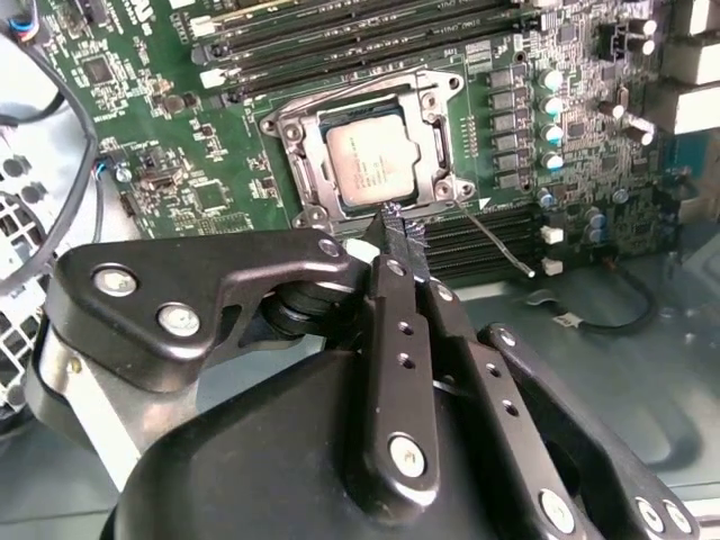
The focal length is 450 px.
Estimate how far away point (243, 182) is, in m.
0.245
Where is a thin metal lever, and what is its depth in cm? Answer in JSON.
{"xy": [496, 237], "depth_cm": 25.5}
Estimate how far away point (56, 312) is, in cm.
6.8
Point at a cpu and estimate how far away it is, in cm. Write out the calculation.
Location: (370, 164)
Edges: (333, 168), (419, 152)
Apparent size = sqrt((419 - 333)^2 + (168 - 152)^2) = 87 px
Real size: about 4.5 cm
Distance from the camera = focal length * real size / apparent size = 450 * 4.5 / 87 = 23.3 cm
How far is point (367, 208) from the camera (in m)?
0.246
